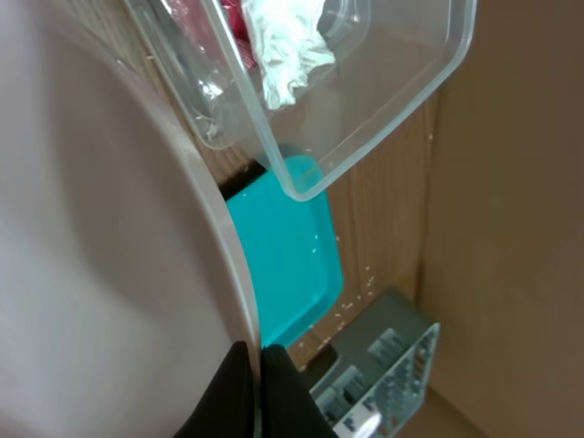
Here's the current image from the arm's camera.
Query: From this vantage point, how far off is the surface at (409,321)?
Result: The estimated depth of the surface at (409,321) from the camera is 71.4 centimetres.
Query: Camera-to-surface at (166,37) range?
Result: The surface at (166,37) sits 24.0 centimetres from the camera.
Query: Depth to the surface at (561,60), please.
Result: In this image, the depth of the surface at (561,60) is roughly 39.0 centimetres.
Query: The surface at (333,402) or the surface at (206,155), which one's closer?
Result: Between the surface at (206,155) and the surface at (333,402), the one that comes first in depth is the surface at (206,155).
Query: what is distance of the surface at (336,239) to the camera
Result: Measured from the camera, the surface at (336,239) is 53.3 centimetres away.
